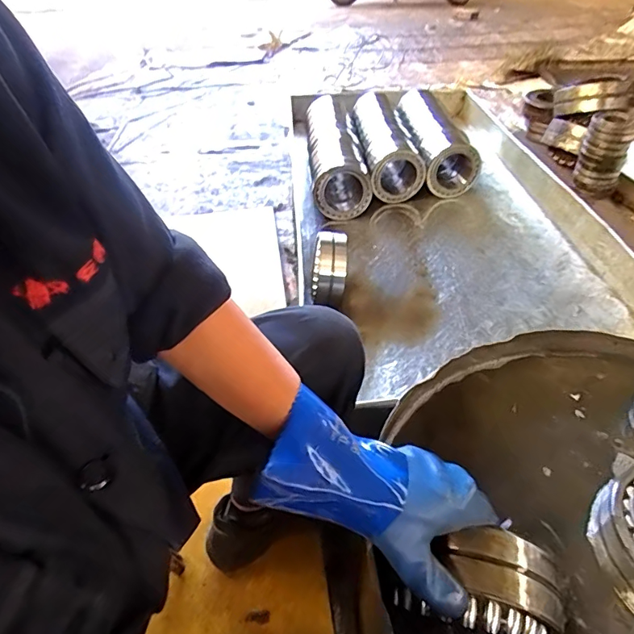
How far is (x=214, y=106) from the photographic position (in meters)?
2.21

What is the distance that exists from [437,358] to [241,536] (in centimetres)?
48.6

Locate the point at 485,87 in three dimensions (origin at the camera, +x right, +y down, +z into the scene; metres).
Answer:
(0.760, -1.037, 2.087)

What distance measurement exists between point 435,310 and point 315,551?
1.803ft

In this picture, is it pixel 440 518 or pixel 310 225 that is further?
pixel 310 225

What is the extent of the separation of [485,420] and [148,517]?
0.42 m

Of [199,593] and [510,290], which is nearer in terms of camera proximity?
[199,593]

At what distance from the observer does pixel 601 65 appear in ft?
6.38

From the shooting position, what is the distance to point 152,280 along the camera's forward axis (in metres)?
0.34

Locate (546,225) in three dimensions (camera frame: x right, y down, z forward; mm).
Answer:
(592, -236, 1190)

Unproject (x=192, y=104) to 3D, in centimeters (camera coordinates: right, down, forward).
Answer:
(-59.6, -101.6, 220.8)

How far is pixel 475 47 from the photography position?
91.81 inches

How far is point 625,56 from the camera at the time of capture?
2191 mm

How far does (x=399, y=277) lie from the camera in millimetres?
1116

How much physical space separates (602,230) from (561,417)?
0.68 meters

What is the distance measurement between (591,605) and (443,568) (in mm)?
174

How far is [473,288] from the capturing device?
106.3cm

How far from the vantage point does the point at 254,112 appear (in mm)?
2152

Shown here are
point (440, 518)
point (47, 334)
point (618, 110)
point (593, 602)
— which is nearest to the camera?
point (47, 334)

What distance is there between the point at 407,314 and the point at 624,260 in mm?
469

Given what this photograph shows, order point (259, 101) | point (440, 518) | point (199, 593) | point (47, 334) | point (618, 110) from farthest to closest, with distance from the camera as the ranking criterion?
point (259, 101) > point (618, 110) > point (199, 593) > point (440, 518) > point (47, 334)

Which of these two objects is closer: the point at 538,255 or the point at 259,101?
the point at 538,255

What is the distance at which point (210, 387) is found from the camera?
15.86 inches
